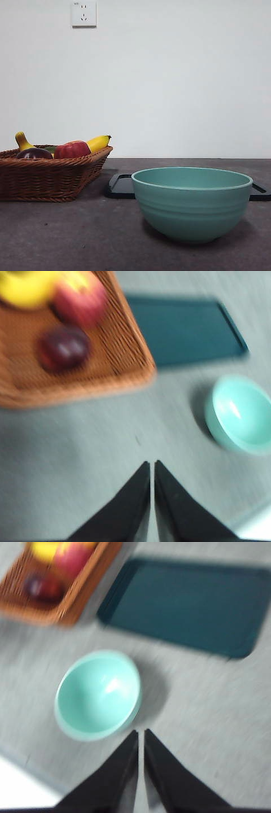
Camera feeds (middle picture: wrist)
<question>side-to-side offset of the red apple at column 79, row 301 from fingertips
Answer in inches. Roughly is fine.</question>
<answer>4 to the left</answer>
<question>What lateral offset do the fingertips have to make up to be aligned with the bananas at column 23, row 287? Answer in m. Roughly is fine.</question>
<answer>0.16 to the left</answer>
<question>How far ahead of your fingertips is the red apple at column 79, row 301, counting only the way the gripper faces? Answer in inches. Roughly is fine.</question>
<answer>10</answer>
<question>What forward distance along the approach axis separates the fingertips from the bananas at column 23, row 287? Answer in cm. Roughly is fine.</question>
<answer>24</answer>
